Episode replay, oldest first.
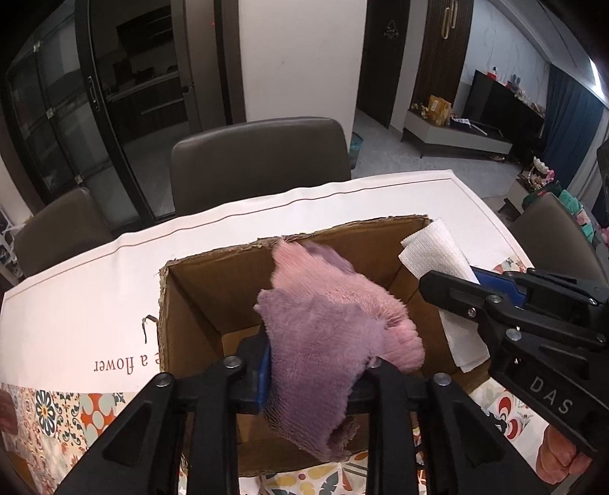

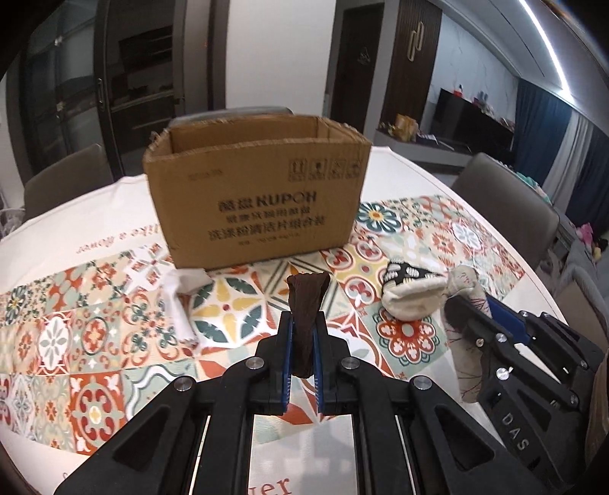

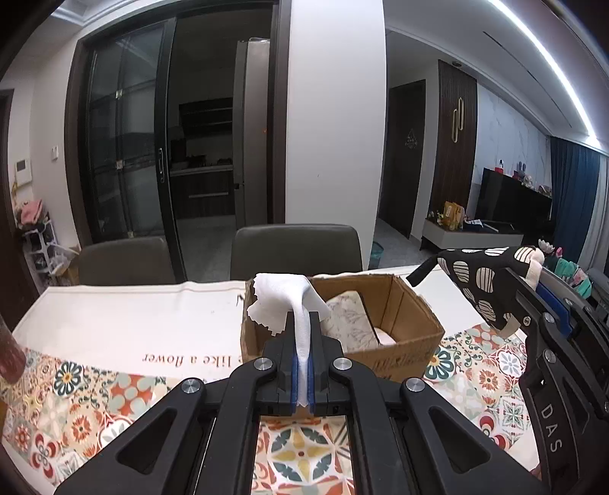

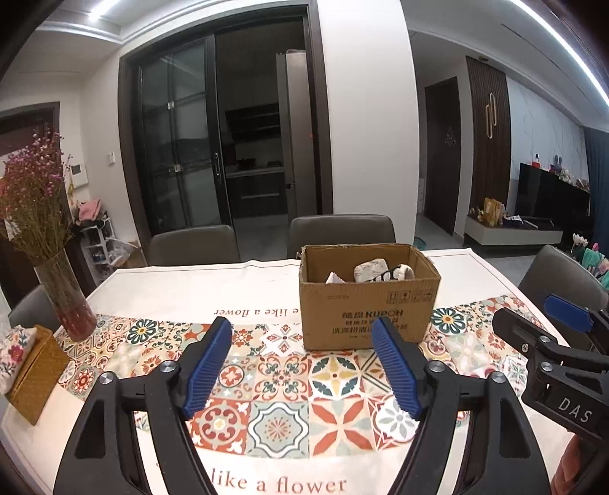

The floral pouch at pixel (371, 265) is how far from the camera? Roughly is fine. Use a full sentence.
The camera is separated from the floral pouch at pixel (371, 265) by 47 centimeters.

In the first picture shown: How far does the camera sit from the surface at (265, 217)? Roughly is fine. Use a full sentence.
The surface at (265, 217) appears at a camera distance of 40 centimeters.

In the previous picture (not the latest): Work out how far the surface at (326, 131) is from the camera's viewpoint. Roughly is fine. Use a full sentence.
The z-distance from the camera to the surface at (326, 131) is 118 centimeters.

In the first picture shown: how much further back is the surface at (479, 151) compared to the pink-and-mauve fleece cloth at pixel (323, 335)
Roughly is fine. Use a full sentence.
Measured from the camera, the surface at (479, 151) sits behind the pink-and-mauve fleece cloth at pixel (323, 335) by 197 centimeters.

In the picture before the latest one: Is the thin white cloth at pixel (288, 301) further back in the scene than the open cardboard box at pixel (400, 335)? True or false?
False

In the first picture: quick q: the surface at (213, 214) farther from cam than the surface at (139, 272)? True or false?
True

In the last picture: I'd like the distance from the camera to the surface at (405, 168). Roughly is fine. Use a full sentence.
The surface at (405, 168) sits 135 centimeters from the camera.

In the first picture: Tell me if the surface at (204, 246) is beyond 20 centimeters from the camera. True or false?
True

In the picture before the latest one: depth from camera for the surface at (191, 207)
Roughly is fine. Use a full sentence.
The z-distance from the camera to the surface at (191, 207) is 307 centimeters.

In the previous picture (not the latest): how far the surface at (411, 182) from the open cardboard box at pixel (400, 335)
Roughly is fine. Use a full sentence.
From the surface at (411, 182) to the open cardboard box at pixel (400, 335) it is 289 centimeters.

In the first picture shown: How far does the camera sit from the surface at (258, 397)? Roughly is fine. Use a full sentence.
From the lens, the surface at (258, 397) is about 7 centimeters away.

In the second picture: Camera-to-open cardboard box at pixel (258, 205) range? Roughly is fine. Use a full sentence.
The open cardboard box at pixel (258, 205) appears at a camera distance of 23 centimeters.

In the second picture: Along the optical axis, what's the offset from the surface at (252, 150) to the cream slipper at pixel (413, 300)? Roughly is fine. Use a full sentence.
The distance from the camera to the cream slipper at pixel (413, 300) exceeds that to the surface at (252, 150) by 6 centimeters.

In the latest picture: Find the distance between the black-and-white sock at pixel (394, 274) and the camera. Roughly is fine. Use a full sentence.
The black-and-white sock at pixel (394, 274) has a depth from the camera of 37 centimeters.

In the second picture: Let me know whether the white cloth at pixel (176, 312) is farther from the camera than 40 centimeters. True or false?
False

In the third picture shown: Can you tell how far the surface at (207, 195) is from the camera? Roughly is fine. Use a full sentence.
The scene depth at the surface at (207, 195) is 304 centimeters.

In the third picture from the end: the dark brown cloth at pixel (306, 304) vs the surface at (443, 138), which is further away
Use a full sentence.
Given the dark brown cloth at pixel (306, 304) and the surface at (443, 138), the farther one from the lens is the surface at (443, 138).

